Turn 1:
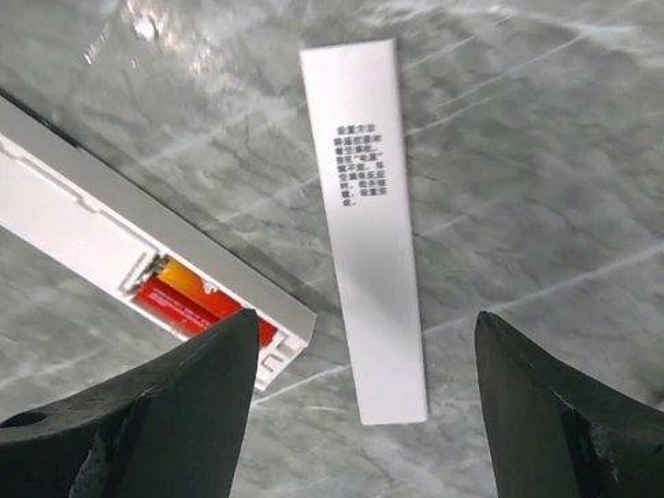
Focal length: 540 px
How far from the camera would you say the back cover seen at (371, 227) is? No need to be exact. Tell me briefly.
The back cover seen at (371, 227) sits about 7 in away.

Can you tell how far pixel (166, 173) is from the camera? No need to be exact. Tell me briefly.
About 7 in from the camera.

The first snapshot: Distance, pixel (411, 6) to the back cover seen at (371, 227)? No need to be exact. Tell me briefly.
About 3 in.

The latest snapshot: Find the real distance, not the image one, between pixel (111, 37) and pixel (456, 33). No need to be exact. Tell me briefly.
roughly 4 in

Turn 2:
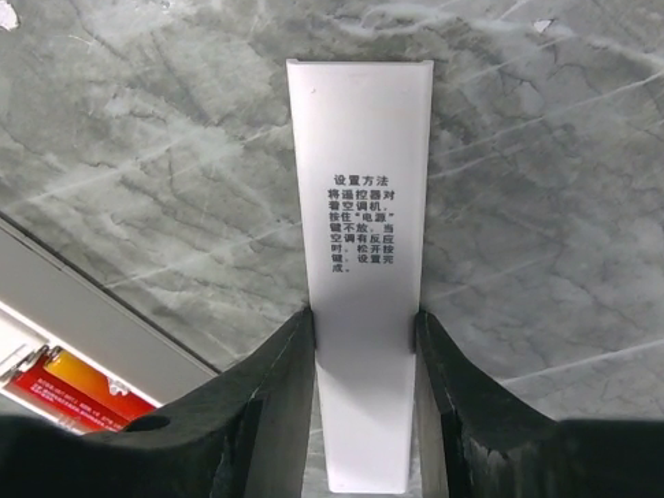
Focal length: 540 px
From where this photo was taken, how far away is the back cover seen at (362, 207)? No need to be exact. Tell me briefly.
Maybe 5 in.

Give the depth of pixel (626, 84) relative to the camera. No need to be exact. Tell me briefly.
Roughly 4 in from the viewpoint.

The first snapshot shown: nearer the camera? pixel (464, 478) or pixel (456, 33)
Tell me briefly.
That's pixel (456, 33).

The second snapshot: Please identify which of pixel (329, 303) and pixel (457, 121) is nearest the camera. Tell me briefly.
That would be pixel (457, 121).

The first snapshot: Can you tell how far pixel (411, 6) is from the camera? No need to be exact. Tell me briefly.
Depth: 6 in.

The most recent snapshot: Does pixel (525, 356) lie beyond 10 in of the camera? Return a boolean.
False

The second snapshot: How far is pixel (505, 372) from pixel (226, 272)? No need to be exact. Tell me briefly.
Around 3 in, point to point.

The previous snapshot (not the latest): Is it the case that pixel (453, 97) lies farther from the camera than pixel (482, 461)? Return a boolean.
False

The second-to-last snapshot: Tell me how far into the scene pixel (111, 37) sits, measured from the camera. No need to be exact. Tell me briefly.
Somewhere near 7 in.

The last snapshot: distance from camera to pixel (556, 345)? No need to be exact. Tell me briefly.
6 in.

